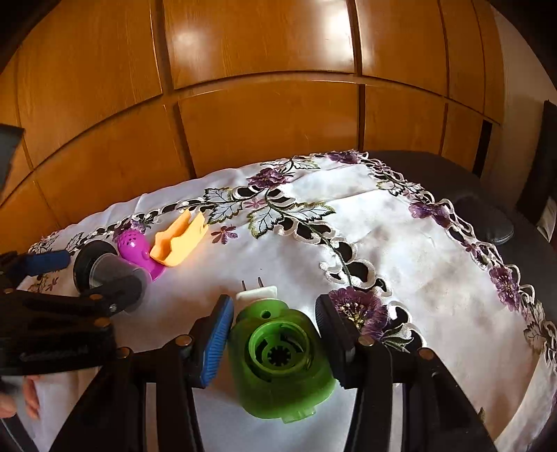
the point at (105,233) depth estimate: 24.1 cm
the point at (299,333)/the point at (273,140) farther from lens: the point at (273,140)
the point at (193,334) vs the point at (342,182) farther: the point at (342,182)
